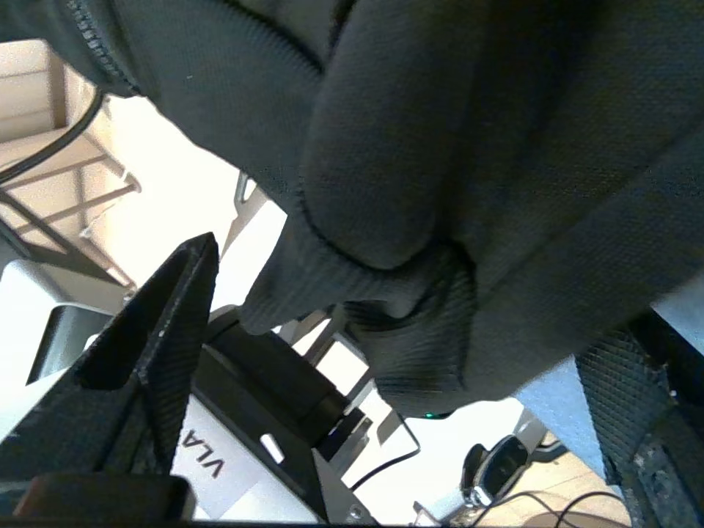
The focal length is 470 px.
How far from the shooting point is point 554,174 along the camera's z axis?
89 millimetres

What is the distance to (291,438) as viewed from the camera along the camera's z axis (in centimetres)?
32.6

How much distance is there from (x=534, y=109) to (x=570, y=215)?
0.86 inches

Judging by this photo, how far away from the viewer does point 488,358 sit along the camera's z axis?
12.0 centimetres

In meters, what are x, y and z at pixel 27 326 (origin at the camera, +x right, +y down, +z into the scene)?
(-0.234, 0.045, 0.331)

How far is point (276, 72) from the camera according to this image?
0.129m

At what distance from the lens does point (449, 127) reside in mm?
74

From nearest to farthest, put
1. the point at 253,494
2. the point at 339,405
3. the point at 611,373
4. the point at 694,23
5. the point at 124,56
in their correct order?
the point at 694,23
the point at 611,373
the point at 124,56
the point at 253,494
the point at 339,405

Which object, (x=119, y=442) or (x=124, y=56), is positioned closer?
(x=119, y=442)

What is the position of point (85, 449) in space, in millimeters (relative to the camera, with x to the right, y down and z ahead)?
(-37, 26, 64)

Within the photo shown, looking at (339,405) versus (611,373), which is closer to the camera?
(611,373)

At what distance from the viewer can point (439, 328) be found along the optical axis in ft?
0.398

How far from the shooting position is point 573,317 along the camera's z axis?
0.098 meters

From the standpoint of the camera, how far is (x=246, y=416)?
0.321 m

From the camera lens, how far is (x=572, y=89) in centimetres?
8.0

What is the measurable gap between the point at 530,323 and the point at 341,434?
31.3 centimetres

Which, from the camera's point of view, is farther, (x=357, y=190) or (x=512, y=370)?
(x=512, y=370)

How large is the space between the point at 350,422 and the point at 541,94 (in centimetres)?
36.1

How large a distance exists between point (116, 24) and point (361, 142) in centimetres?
14.0

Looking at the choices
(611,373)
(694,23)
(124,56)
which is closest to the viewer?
(694,23)

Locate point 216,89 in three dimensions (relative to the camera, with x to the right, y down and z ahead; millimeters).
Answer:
(-43, -55, 149)

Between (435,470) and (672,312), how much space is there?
0.633 meters

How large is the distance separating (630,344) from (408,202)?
49mm
